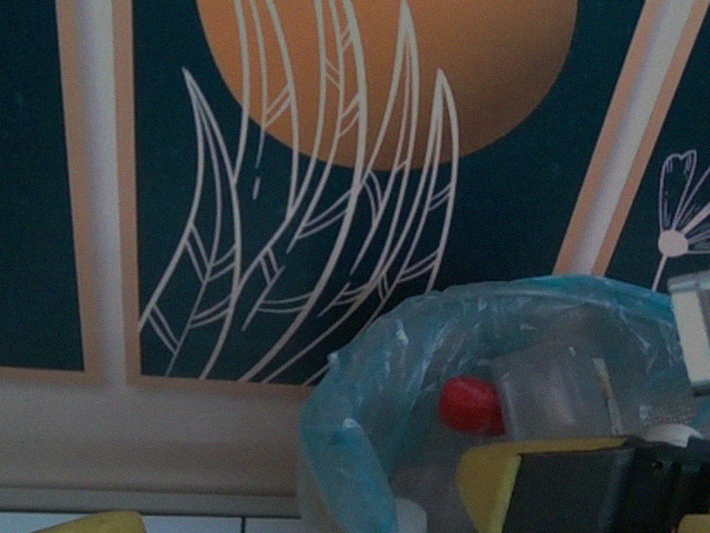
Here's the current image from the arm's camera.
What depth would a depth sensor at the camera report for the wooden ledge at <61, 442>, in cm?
About 57.7 centimetres.
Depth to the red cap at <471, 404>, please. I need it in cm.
37.3 centimetres from the camera.
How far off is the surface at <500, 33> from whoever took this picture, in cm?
42.9 centimetres, roughly.
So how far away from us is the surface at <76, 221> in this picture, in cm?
Depth: 47.7 centimetres.
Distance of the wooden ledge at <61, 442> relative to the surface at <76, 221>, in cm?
Looks like 21.1 centimetres.
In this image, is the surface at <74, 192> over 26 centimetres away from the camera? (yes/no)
yes
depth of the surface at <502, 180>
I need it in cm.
Looks like 47.9 centimetres.
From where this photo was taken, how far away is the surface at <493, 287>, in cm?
I'd say 39.6 centimetres.
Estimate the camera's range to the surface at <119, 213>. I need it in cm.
I'd say 47.5 centimetres.
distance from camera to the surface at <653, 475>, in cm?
Roughly 20.8 centimetres.
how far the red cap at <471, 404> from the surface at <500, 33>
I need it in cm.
They're about 23.1 centimetres apart.
